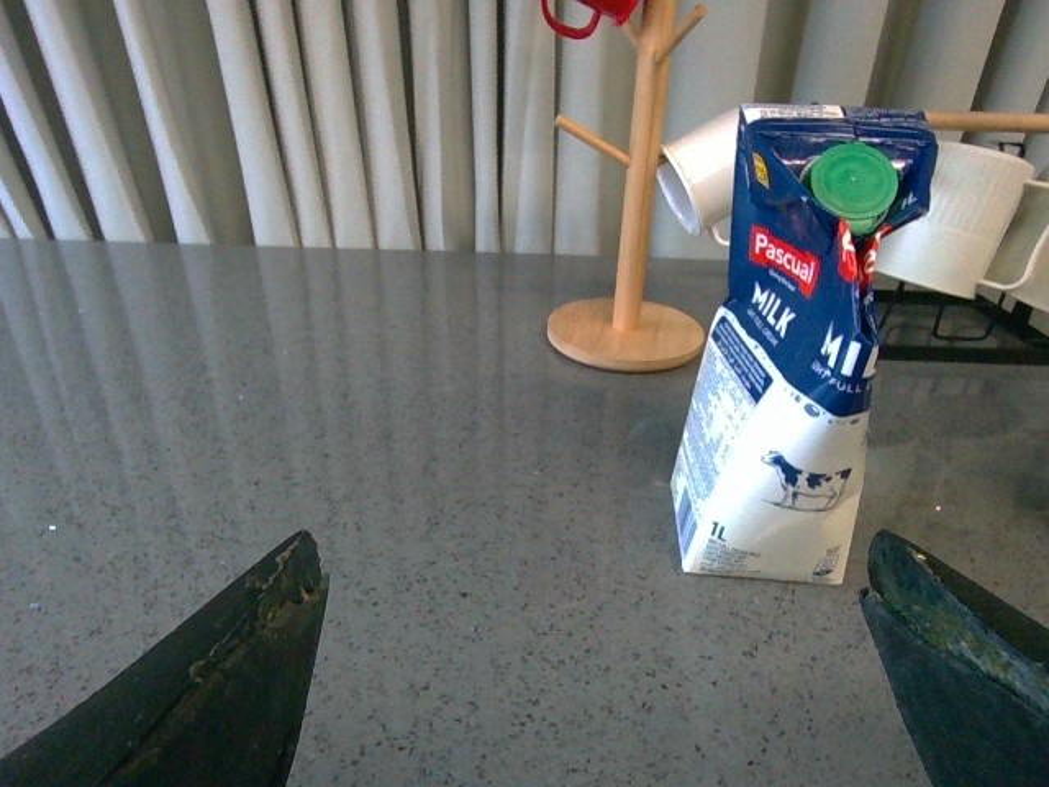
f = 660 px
Question: What's the depth of the small white cup at [944, 250] in this frame?
A. 45.6 centimeters
B. 131.8 centimeters
C. 26.8 centimeters
D. 77.5 centimeters
Answer: A

Question: What would you say the width of the green cap is (centimeters)?
Answer: 3.0 centimeters

